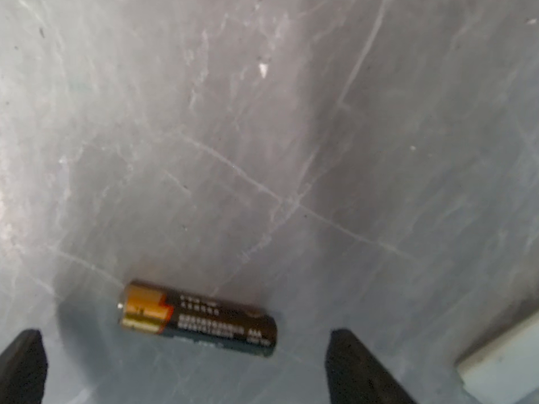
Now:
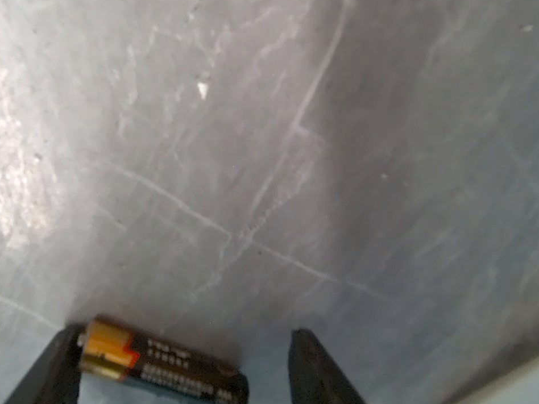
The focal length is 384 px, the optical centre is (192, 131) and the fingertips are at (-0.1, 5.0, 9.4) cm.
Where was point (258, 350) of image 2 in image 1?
[301, 307]
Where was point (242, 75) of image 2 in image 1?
[297, 58]
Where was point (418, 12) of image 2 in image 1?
[443, 6]
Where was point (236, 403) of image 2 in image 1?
[266, 339]
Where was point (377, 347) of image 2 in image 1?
[403, 304]
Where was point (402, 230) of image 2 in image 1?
[427, 197]
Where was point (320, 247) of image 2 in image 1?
[357, 211]
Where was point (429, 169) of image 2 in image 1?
[450, 142]
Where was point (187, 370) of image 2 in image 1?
[219, 316]
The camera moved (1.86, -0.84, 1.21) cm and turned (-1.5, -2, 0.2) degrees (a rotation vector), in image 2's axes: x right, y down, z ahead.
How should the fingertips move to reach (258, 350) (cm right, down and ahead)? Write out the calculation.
Same point in image 1: (301, 307)
Lens distortion: small
With the camera's turn undone = (301, 307) rotated by (1.5, 2, -0.2) degrees = (315, 296)
Shift in x = 315 − 258 = 57 px
Pixels from centre = 315 − 192 = 123 px
Depth = (focal length × move right − pixels from centre × move ahead) ÷ shift = (384 × 1.86 − 123 × 1.21) ÷ 57 = (714.24 − 148.83) ÷ 57 = 565.41 ÷ 57 = 9.9 cm
Right of the camera ≈ 1.7 cm
Down from the camera ≈ 5.3 cm
Offset = (right, down, depth) − fingertips = (1.7, 5.3, 9.9) − (-0.1, 5.0, 9.4) = (1.8, 0.3, 0.5) cm
Is that point where the fingertips would close? yes
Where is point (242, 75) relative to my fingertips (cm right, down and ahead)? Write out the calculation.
Same point in image 1: (297, 58)
Lens distortion: small
With the camera's turn undone = (297, 58) rotated by (1.5, 2, -0.2) degrees = (312, 46)
Shift in x = 312 − 242 = 70 px
Pixels from centre = 312 − 192 = 120 px
Depth = (focal length × move right − pixels from centre × move ahead) ÷ shift = (384 × 1.86 − 120 × 1.21) ÷ 70 = (714.24 − 145.2) ÷ 70 = 569.04 ÷ 70 = 8.1 cm
Right of the camera = (x − centre x) × depth ÷ focal length = (242 − 192) × 8.1 ÷ 384 = 1.1 cm
Down from the camera = (y − centre y) × depth ÷ focal length = (75 − 131) × 8.1 ÷ 384 = -1.2 cm
Offset = (right, down, depth) − fingertips = (1.1, -1.2, 8.1) − (-0.1, 5.0, 9.4) = (1.2, -6.2, -1.3) cm
Is that point where the fingertips would close? no
